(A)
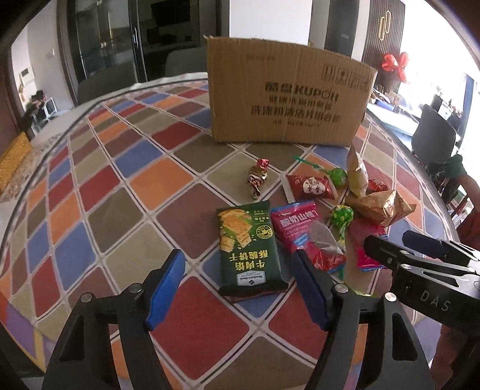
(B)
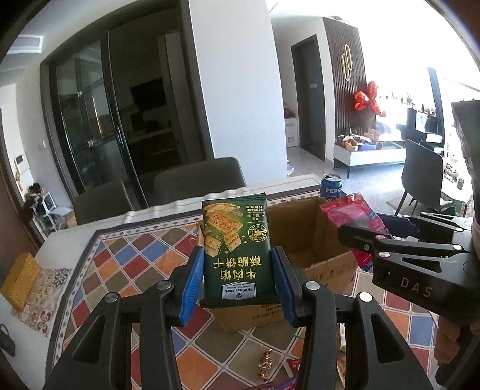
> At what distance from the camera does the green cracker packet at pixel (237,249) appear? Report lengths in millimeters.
118 millimeters
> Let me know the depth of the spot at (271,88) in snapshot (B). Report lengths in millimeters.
1182 millimeters
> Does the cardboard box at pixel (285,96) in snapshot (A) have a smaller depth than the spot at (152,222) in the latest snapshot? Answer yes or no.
yes
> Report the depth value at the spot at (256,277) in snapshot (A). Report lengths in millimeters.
128 millimeters
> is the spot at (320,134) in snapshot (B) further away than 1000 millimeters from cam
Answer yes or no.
yes
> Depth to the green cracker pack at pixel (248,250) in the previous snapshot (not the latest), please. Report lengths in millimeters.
143 millimeters
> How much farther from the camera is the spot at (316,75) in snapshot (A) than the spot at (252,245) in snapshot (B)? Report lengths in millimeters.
51 millimeters
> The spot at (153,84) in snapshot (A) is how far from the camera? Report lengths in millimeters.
517 millimeters
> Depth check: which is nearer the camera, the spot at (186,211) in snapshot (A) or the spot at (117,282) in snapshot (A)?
the spot at (117,282) in snapshot (A)
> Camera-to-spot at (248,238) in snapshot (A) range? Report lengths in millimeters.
150 millimeters
